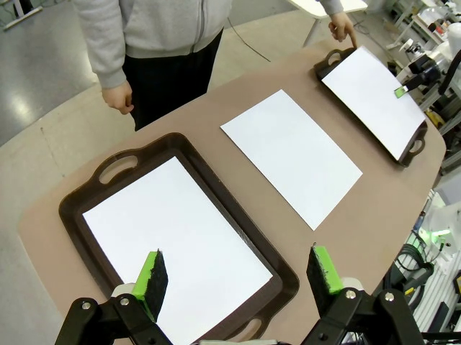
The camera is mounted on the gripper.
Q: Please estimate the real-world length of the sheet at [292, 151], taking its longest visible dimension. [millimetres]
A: 292 mm.
